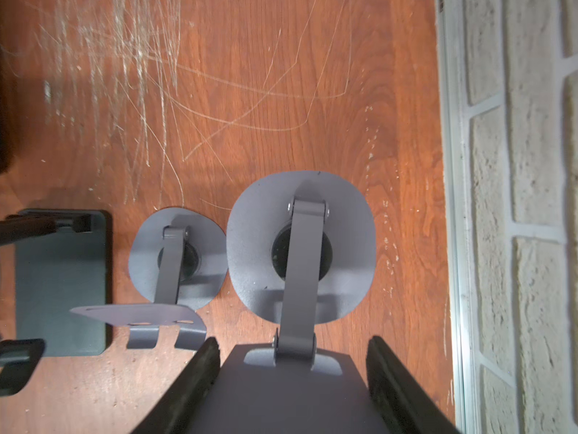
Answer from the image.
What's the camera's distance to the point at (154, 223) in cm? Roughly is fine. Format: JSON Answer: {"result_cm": 21}
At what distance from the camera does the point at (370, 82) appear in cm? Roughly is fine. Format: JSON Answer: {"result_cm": 22}
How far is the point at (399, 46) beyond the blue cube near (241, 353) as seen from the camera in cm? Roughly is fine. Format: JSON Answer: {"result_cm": null}
